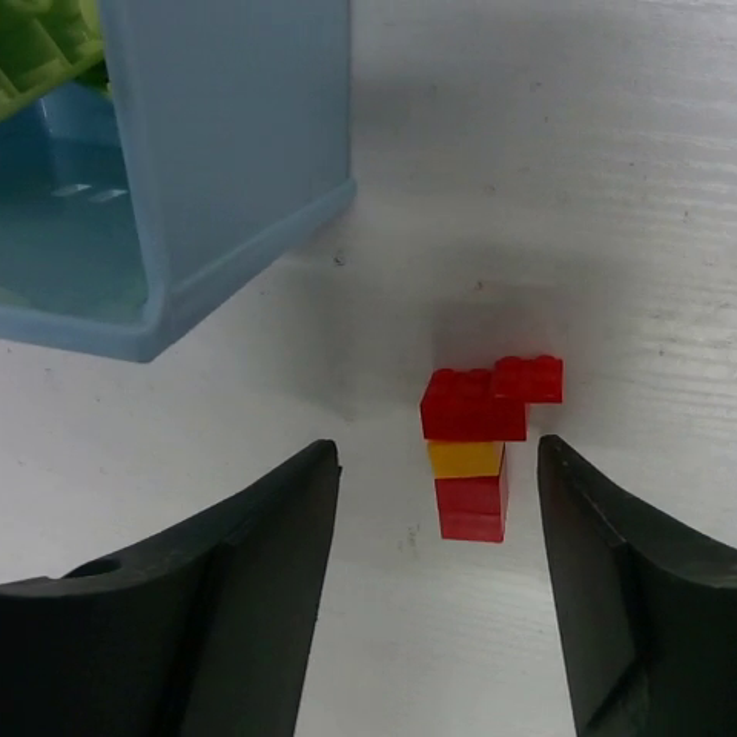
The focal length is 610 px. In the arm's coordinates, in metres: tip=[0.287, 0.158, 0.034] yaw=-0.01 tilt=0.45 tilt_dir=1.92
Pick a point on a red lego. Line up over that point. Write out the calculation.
Red lego: at (461, 407)
Going straight down, the gripper lands at: (437, 451)
Offset right in the picture ~ 0.008 m
Offset up in the picture ~ 0.016 m
Picture right, in the arm's axes = (cos(yaw), sin(yaw)) = (cos(-0.01), sin(-0.01)) = (1.000, -0.010)
Picture up, in the arm's axes = (-sin(yaw), cos(yaw)) = (0.010, 1.000)
Move = offset right * picture right + offset up * picture up = 0.008 * (1.000, -0.010) + 0.016 * (0.010, 1.000) = (0.008, 0.016) m
Target = tip + move = (0.287, 0.158) + (0.008, 0.016) = (0.295, 0.174) m
Length of the move = sqrt(0.008**2 + 0.016**2) = 0.018 m
Lined up before the move (within 0.02 m)? 0.018 < 0.02, so yes
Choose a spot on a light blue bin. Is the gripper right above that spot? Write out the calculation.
Light blue bin: at (115, 221)
Going straight down, the gripper lands at: (437, 451)
Offset right in the picture ~ -0.041 m
Offset up in the picture ~ 0.064 m
Picture right, in the arm's axes = (cos(yaw), sin(yaw)) = (cos(-0.01), sin(-0.01)) = (1.000, -0.010)
Picture up, in the arm's axes = (-sin(yaw), cos(yaw)) = (0.010, 1.000)
Move = offset right * picture right + offset up * picture up = -0.041 * (1.000, -0.010) + 0.064 * (0.010, 1.000) = (-0.040, 0.064) m
Target = tip + move = (0.287, 0.158) + (-0.040, 0.064) = (0.247, 0.222) m
Length of the move = sqrt((-0.040)**2 + 0.064**2) = 0.075 m
Lined up (within 0.02 m)? 0.075 >= 0.02, so no
